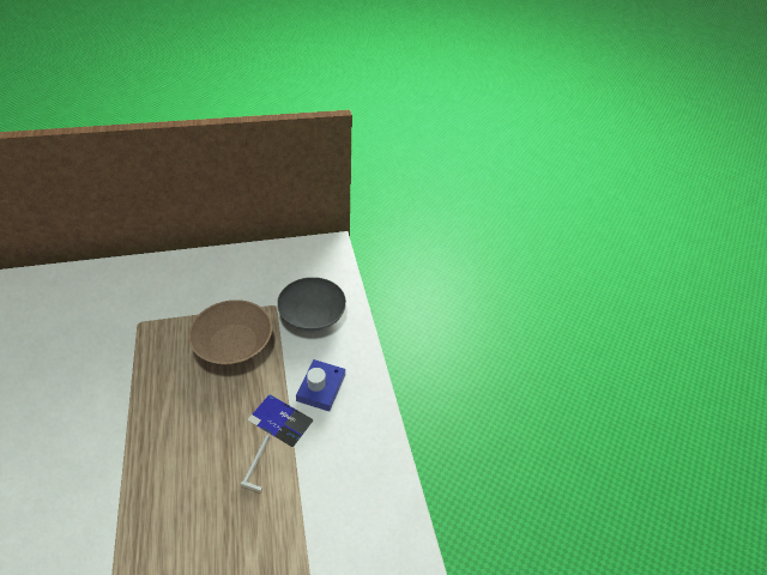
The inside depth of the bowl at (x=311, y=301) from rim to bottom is 3.1 cm.
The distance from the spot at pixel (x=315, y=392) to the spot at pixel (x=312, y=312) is 17.9 cm.
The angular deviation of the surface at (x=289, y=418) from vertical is 90°.
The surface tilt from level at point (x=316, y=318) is 1°.
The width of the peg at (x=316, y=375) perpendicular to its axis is 2.8 cm.
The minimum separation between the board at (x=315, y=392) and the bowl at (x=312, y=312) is 5.4 cm.
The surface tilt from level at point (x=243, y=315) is 47°.
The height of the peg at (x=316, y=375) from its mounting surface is 2.5 cm.
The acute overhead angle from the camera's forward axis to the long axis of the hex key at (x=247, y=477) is 13°.
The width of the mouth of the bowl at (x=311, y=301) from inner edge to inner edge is 11.8 cm.
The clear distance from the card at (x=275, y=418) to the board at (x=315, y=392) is 1.2 cm.
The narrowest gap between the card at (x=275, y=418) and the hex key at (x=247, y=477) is 0.6 cm.
